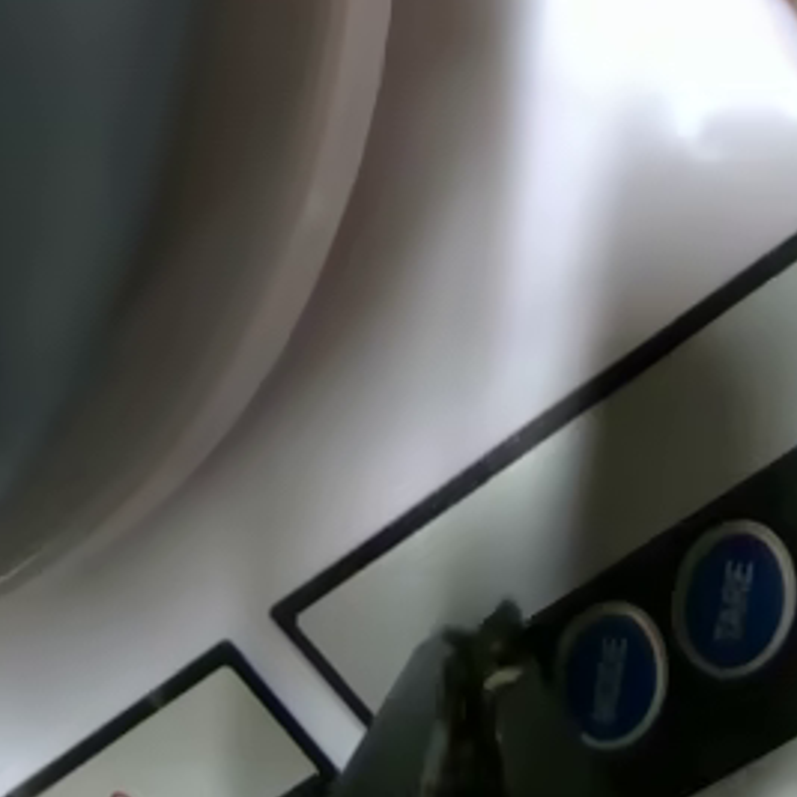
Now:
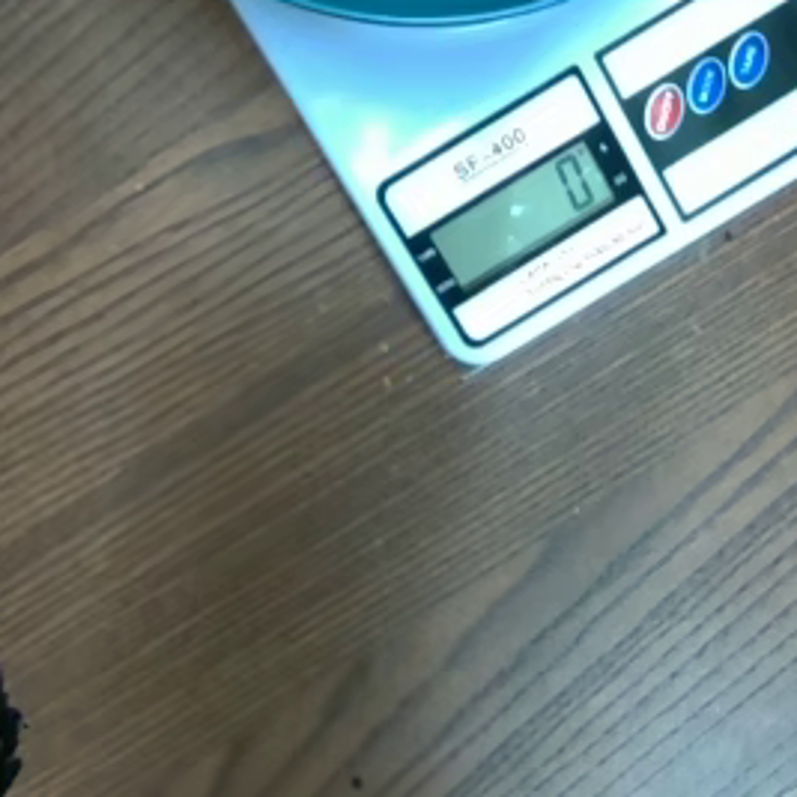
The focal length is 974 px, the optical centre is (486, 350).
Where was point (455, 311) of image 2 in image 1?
out of view
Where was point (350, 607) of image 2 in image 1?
out of view
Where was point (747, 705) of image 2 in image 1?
out of view
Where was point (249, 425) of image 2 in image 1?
out of view
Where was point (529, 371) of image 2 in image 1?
out of view
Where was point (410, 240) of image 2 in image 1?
out of view
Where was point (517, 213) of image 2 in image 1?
out of view
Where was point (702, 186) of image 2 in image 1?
out of view
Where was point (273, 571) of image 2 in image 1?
out of view
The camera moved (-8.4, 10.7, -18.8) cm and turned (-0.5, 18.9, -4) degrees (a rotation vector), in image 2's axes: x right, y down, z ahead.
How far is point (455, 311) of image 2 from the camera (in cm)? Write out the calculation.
Same point in image 1: out of view, so can't triangulate
Depth by eye ≈ 28.4 cm
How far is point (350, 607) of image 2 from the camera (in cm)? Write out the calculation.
Same point in image 1: out of view, so can't triangulate
Depth by eye ≈ 30.8 cm
